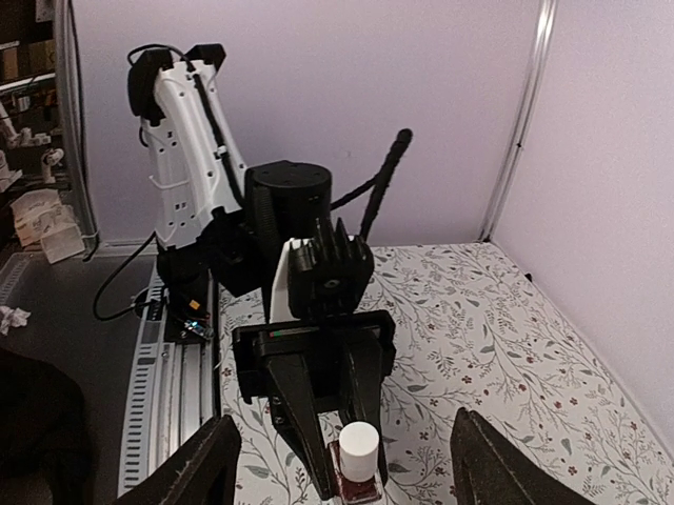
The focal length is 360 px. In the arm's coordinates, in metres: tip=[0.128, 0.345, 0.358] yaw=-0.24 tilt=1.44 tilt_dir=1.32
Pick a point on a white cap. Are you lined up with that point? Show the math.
White cap: at (359, 437)
Going straight down, the gripper lands: below the picture
Error right in the picture ≈ 0.011 m
Error up in the picture ≈ 0.018 m
Picture right, in the arm's axes = (cos(yaw), sin(yaw)) = (cos(-0.24), sin(-0.24)) = (0.971, -0.238)
Picture up, in the arm's axes = (-sin(yaw), cos(yaw)) = (0.238, 0.971)
Move = error right × picture right + error up × picture up = 0.011 × (0.971, -0.238) + 0.018 × (0.238, 0.971) = (0.015, 0.015) m
New position = tip + move = (0.128, 0.345) + (0.015, 0.015) = (0.143, 0.360) m
Length of the move = √(0.015² + 0.015²) = 0.021 m
Lined up (within 0.02 m)? 0.021 ≥ 0.02, so no
